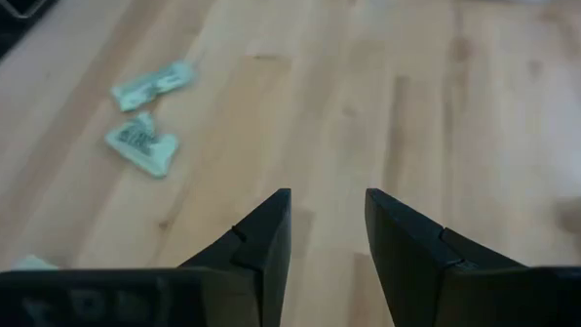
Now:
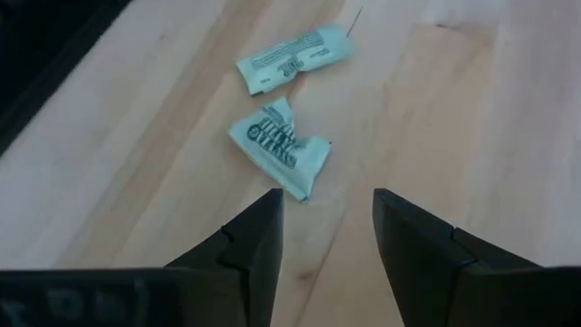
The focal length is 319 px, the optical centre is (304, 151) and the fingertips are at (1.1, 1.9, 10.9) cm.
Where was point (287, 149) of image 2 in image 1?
[148, 145]
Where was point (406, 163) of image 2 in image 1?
[230, 148]
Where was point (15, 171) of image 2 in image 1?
out of view
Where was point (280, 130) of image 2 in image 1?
[143, 132]
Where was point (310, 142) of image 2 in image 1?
[164, 138]
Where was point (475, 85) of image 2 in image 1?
[276, 94]
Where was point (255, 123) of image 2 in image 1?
[125, 129]
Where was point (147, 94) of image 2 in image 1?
[37, 115]
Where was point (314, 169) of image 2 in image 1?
[166, 155]
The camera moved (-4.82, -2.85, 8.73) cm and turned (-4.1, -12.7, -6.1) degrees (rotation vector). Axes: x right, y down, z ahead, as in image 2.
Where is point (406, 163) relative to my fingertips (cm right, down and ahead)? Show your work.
In image 1: (230, 148)
Lens distortion: small
With the camera's turn undone = (230, 148) rotated by (4.1, 12.7, 6.1) degrees = (304, 121)
Disparity in x = 304 - 406 = -102 px
Pixels from centre = 304 - 304 = 0 px
Depth = (focal length * move right - pixels from centre * move ahead) / disparity = (319 * (-4.82) - 0 * 8.73) / (-102) = (-1537.58 - 0) / (-102) = -1537.58 / (-102) = 15.1 cm
Right of the camera = (x - centre x) * depth / focal length = (406 - 304) * 15.1 / 319 = 4.8 cm
Down from the camera = (y - centre y) * depth / focal length = (163 - 151) * 15.1 / 319 = 0.6 cm
Offset = (right, down, depth) - fingertips = (4.8, 0.6, 15.1) - (1.1, 1.9, 10.9) = (3.7, -1.3, 4.2) cm
Is that point where the fingertips would close? no
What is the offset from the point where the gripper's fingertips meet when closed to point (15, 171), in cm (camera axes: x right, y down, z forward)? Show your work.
In image 1: out of view, so can't triangulate
Depth ≈ 16.8 cm
Right of the camera ≈ -15.5 cm
Down from the camera ≈ 1.1 cm
Offset = (right, down, depth) - fingertips = (-15.5, 1.1, 16.8) - (1.1, 1.9, 10.9) = (-16.6, -0.8, 5.9) cm
Is that point where the fingertips would close? no
